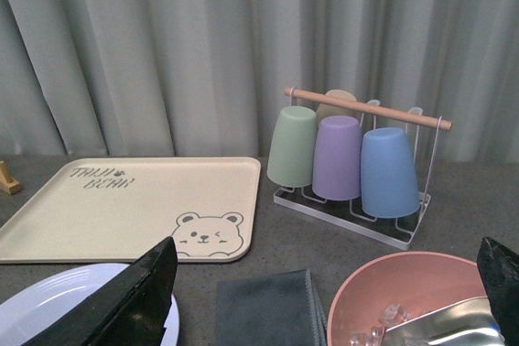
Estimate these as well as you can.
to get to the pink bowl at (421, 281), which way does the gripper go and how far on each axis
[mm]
right 128, down 225, forward 192
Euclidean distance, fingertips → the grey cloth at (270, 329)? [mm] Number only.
340
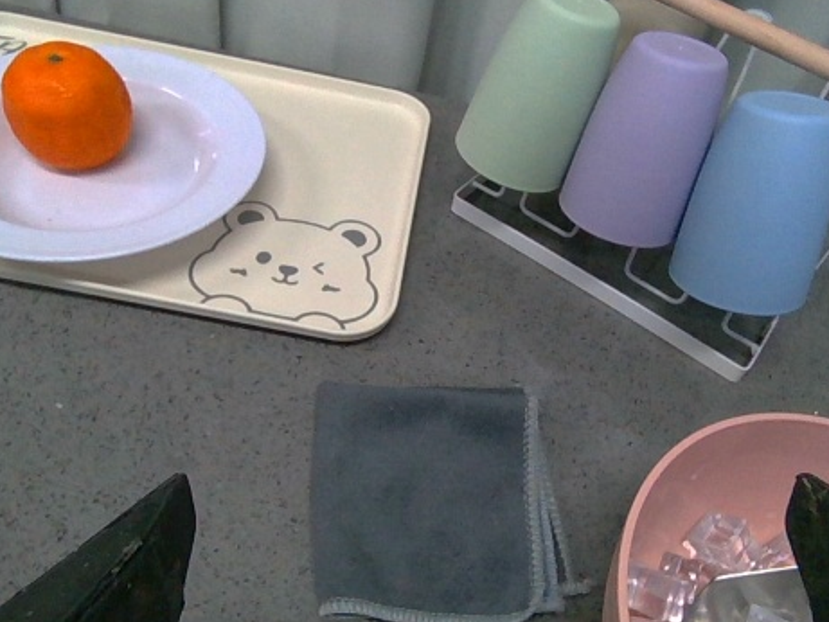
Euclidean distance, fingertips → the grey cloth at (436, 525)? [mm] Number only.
253
